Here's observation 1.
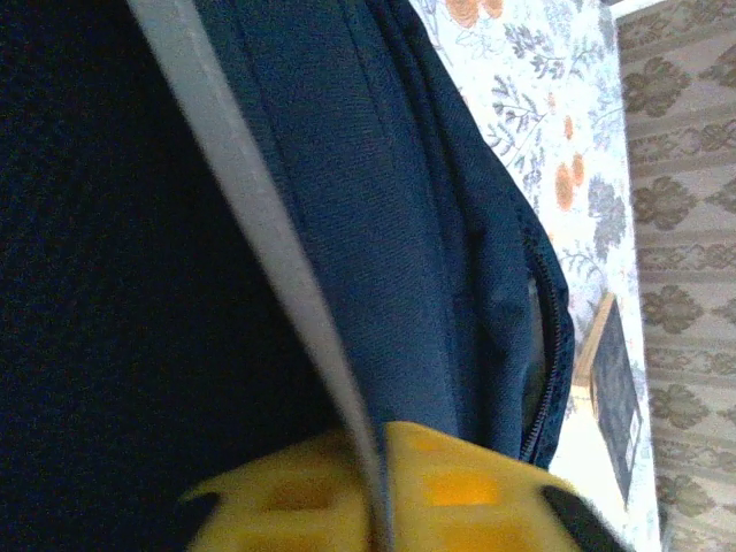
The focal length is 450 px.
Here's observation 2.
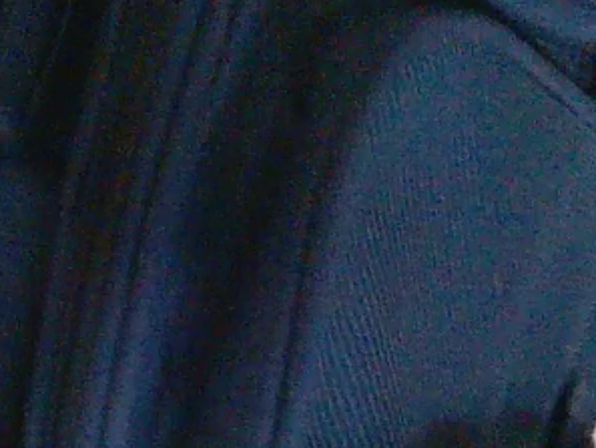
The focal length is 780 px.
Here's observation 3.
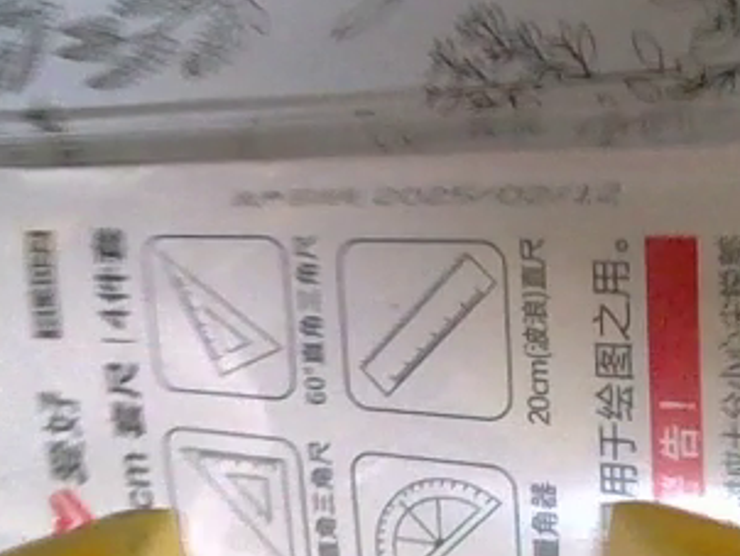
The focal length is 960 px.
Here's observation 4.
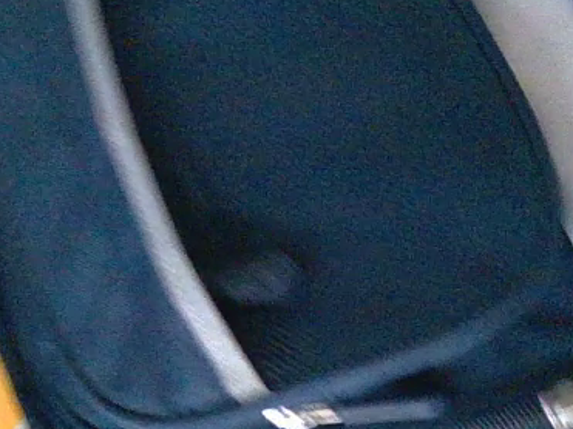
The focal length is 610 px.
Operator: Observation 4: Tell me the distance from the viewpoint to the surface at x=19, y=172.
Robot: 0.230 m
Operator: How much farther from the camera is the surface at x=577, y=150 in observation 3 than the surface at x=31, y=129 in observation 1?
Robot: 0.063 m
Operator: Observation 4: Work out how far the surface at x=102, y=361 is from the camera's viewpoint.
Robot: 0.199 m
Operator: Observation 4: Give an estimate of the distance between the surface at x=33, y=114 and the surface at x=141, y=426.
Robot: 0.122 m
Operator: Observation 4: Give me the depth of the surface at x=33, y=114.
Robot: 0.225 m
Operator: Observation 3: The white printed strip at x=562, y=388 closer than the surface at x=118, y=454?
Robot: yes
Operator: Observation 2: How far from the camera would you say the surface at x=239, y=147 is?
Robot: 0.139 m
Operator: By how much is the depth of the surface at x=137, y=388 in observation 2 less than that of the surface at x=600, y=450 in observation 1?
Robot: 0.271 m
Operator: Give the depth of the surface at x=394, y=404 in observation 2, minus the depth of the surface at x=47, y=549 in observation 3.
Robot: 0.080 m
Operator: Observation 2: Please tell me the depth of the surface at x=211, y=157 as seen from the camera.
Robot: 0.135 m
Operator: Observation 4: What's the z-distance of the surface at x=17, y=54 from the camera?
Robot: 0.233 m
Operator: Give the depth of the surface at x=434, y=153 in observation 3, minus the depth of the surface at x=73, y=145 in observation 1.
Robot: 0.068 m
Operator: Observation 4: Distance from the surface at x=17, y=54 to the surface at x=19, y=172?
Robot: 0.046 m
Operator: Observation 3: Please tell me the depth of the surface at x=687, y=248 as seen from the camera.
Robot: 0.118 m
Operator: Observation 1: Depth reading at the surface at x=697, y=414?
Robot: 0.598 m
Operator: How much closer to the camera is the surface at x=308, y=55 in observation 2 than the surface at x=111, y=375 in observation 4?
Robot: 0.049 m
